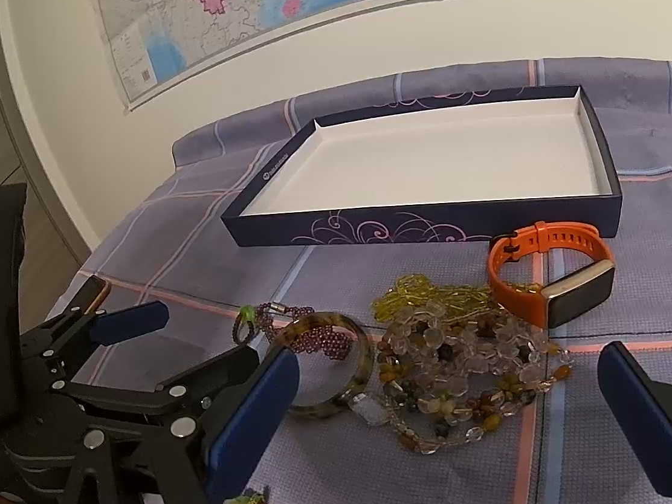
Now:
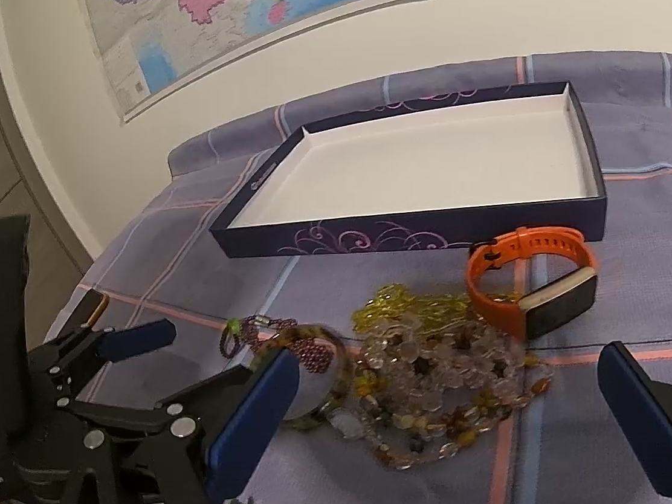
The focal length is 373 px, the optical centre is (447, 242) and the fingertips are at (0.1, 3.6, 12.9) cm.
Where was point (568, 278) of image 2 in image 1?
[587, 270]
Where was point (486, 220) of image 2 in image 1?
[504, 214]
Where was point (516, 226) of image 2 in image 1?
[535, 220]
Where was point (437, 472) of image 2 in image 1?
[463, 457]
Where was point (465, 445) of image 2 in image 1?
[490, 429]
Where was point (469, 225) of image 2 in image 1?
[488, 218]
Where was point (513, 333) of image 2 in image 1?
[534, 322]
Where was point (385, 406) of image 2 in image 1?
[411, 391]
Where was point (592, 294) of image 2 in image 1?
[609, 286]
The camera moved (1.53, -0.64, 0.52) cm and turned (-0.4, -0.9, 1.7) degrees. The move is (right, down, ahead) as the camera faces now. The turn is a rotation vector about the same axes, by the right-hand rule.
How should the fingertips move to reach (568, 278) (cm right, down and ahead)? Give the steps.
In image 1: (587, 270)
Lens distortion: too large to triangulate
Estimated depth ≈ 16.6 cm
Right of the camera ≈ 5.6 cm
Down from the camera ≈ 1.7 cm
From the fingertips = (right, down, depth) − fingertips = (5.6, 1.7, 16.6) − (0.1, 3.6, 12.9) = (5.5, -1.9, 3.7) cm
If I closed now, would that point be between the fingertips? no
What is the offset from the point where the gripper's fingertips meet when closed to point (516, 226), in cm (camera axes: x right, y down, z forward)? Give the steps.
In image 1: (535, 220)
Lens distortion: small
Corrected for the turn = (535, 220) rotated by (0.4, 0.9, -1.7) degrees = (541, 215)
Shift in x = 541 − 516 = 25 px
Pixels from centre = 541 − 447 = 94 px
Depth = (focal length × move right − pixels from centre × move ahead) / shift = (373 × 1.53 − 94 × 0.52) / 25 = (570.69 − 48.88) / 25 = 521.81 / 25 = 20.9 cm
Right of the camera = (x − centre x) × depth / focal length = (516 − 447) × 20.9 / 373 = 3.9 cm
Down from the camera = (y − centre y) × depth / focal length = (226 − 242) × 20.9 / 373 = -0.9 cm
From the fingertips = (right, down, depth) − fingertips = (3.9, -0.9, 20.9) − (0.1, 3.6, 12.9) = (3.8, -4.5, 8.0) cm
If I closed now, would that point be between the fingertips? no
